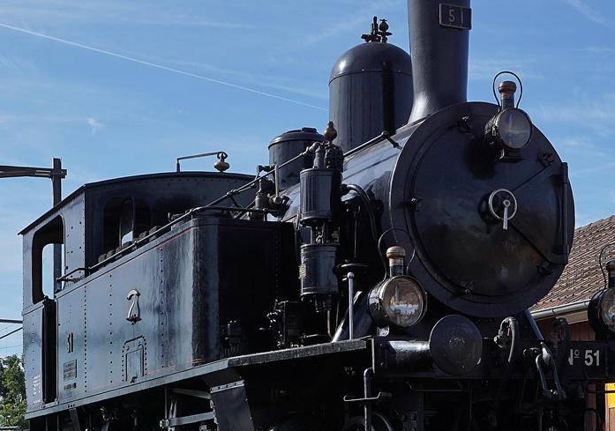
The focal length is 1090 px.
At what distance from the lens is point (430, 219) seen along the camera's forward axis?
7.40 m

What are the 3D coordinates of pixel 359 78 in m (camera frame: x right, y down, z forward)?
(0.44, -1.16, 9.20)

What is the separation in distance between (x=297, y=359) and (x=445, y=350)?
1195 millimetres

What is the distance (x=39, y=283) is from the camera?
41.1 ft

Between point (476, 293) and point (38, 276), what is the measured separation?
653 centimetres

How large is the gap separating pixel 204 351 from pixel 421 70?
260cm

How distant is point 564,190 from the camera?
806 centimetres

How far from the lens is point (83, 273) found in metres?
10.8

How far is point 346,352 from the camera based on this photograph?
22.4 feet

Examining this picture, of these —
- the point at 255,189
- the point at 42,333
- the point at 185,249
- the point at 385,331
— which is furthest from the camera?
the point at 42,333

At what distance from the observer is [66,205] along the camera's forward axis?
36.9 ft

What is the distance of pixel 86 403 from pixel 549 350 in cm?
526

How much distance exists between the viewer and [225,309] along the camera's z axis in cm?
798

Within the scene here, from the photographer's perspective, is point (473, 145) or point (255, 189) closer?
point (473, 145)

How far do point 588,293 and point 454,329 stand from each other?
9301mm

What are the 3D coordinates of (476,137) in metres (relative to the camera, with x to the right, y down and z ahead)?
(1.20, -0.55, 7.71)

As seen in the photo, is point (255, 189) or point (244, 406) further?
point (255, 189)

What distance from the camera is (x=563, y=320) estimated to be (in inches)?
290

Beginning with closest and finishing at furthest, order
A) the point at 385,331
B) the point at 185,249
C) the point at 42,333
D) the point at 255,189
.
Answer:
the point at 385,331 → the point at 185,249 → the point at 255,189 → the point at 42,333

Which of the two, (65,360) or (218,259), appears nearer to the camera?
(218,259)

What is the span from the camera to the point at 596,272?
52.8 feet

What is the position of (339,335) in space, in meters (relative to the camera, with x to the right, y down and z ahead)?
(0.21, 0.80, 7.21)

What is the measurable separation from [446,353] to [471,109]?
2187 millimetres
